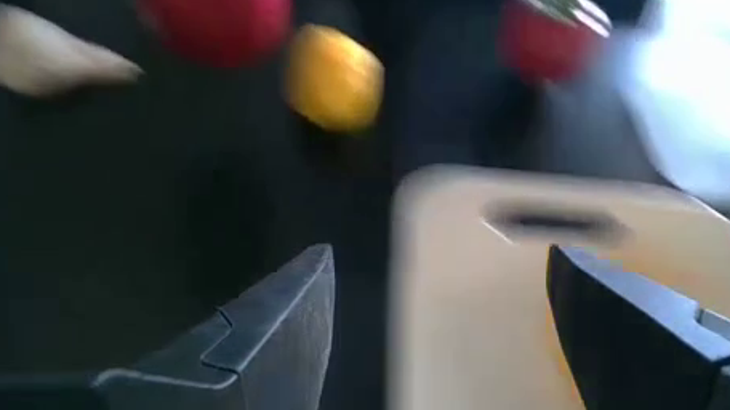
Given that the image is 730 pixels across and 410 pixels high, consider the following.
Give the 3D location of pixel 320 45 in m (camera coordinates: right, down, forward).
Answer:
(-0.025, -0.092, 0.300)

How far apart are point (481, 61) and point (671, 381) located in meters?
0.36

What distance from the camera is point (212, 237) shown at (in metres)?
0.27

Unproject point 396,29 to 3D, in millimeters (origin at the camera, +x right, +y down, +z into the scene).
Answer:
(25, -140, 409)

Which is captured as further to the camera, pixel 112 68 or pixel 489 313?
pixel 112 68

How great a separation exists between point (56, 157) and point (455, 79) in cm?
25.6

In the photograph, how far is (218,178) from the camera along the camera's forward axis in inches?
11.53

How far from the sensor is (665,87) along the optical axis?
1.073 ft

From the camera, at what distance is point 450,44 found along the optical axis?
1.326ft

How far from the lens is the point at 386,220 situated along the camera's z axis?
0.29 m

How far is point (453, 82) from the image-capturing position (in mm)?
372

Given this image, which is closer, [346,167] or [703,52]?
[346,167]

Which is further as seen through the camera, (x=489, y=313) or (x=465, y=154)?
(x=465, y=154)

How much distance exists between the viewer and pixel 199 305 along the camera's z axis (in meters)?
0.24

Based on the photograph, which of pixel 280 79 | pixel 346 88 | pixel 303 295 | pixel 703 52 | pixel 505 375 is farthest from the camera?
pixel 703 52

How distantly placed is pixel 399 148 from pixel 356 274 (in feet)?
0.31

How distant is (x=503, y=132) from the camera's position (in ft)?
1.13

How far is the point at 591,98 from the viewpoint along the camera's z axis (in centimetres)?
38.0

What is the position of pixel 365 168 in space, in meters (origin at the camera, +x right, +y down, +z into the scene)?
(0.001, -0.022, 0.309)

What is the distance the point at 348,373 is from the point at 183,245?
0.10 m

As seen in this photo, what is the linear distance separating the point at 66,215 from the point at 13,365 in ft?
0.25

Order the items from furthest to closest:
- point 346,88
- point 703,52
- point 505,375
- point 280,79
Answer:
point 703,52 → point 280,79 → point 346,88 → point 505,375

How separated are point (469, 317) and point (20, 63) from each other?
27.5cm
